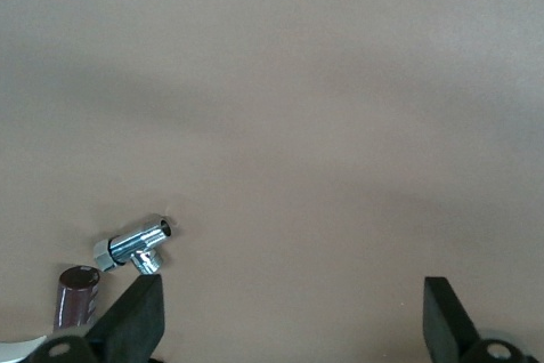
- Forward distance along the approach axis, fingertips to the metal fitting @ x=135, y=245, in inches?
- Approx. 6.8 inches.
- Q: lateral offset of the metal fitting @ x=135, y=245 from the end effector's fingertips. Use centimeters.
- Left 13.4 centimeters.
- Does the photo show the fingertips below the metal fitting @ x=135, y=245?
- Yes.
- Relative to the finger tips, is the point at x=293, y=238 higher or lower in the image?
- Higher.
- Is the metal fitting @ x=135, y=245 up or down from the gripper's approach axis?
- Down.
